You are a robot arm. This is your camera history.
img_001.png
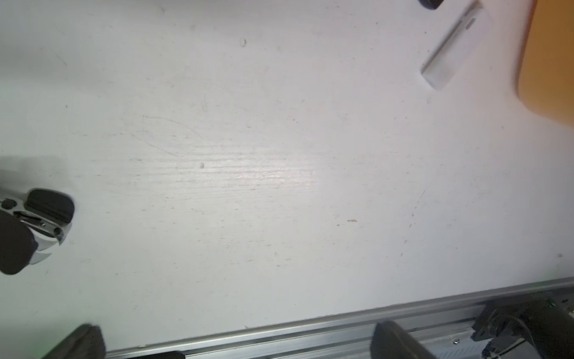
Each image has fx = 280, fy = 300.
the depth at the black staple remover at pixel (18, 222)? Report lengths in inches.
Approx. 4.9 inches.
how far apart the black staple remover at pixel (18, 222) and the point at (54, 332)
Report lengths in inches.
Approx. 4.9 inches.
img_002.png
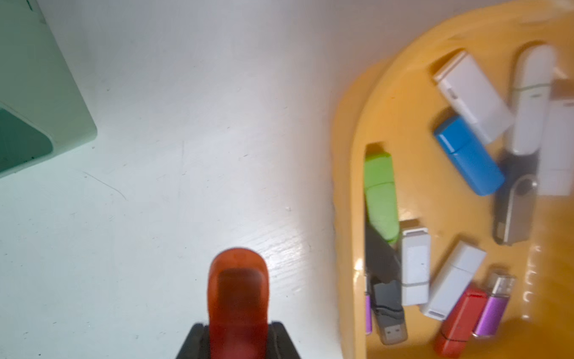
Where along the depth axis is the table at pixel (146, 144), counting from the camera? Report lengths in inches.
Approx. 6.5 inches.
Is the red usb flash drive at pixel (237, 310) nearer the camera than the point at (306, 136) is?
Yep.
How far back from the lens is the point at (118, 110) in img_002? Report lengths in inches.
Approx. 6.2 inches.
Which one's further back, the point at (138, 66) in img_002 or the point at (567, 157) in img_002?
The point at (567, 157) in img_002.
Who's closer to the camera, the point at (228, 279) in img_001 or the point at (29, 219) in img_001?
The point at (29, 219) in img_001.
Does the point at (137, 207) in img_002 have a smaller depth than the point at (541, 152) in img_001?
Yep.
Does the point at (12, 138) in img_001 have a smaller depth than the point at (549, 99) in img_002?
Yep.
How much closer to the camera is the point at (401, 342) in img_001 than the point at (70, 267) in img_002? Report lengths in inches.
3.6 inches.
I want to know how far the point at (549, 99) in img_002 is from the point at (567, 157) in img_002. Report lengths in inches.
Approx. 1.5 inches.
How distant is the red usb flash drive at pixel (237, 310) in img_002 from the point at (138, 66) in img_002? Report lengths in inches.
Approx. 5.5 inches.
